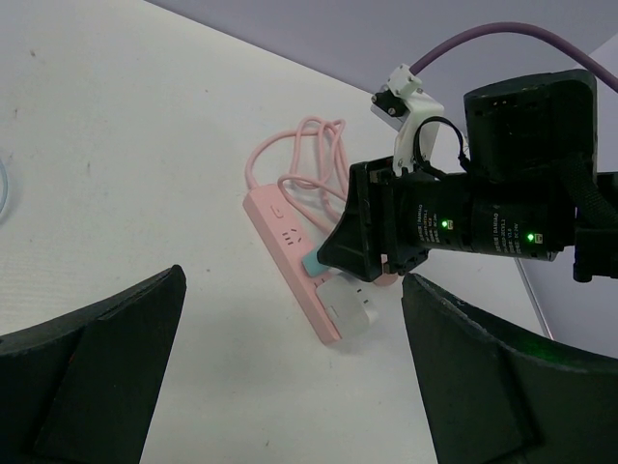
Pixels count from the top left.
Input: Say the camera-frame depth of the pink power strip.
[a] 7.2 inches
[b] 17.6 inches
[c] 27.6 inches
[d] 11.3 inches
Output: [b] 17.6 inches
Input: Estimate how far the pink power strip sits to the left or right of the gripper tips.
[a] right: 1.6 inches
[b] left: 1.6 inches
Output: [b] left: 1.6 inches
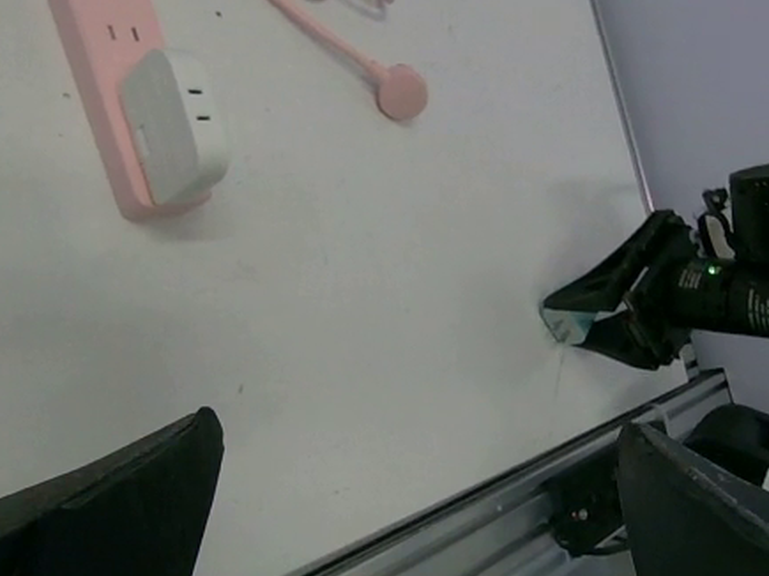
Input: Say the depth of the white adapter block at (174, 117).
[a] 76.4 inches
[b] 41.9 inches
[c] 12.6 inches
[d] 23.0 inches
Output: [c] 12.6 inches
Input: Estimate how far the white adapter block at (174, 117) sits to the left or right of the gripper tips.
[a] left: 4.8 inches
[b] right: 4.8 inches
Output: [a] left: 4.8 inches
